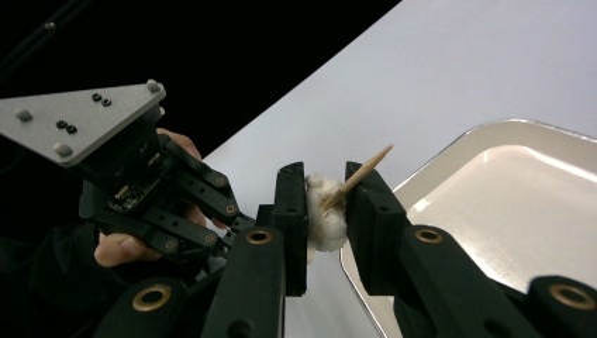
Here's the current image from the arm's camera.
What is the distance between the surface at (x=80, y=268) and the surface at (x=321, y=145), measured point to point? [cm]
27.6 cm
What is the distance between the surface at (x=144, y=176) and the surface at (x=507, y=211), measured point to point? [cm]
21.6 cm
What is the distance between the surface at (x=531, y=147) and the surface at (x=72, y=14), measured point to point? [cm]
114.1 cm
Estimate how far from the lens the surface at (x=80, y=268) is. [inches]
11.9 in
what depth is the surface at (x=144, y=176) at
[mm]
186 mm
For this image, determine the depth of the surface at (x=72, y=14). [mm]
880 mm
